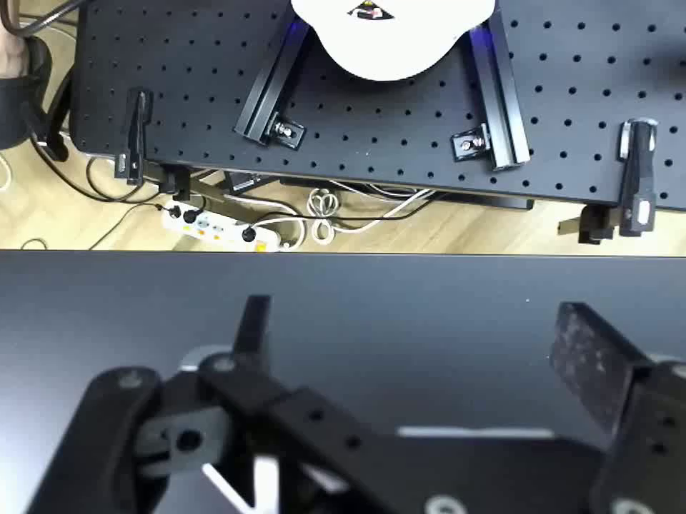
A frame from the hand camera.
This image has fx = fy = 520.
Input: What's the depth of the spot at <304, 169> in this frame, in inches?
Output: 22.1 inches
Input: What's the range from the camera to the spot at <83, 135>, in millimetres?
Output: 614 millimetres
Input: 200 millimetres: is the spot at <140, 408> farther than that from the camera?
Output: no
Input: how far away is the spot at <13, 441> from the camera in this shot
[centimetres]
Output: 62.1 centimetres
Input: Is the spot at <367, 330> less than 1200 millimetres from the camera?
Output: yes
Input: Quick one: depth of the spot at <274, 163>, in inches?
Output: 22.4 inches
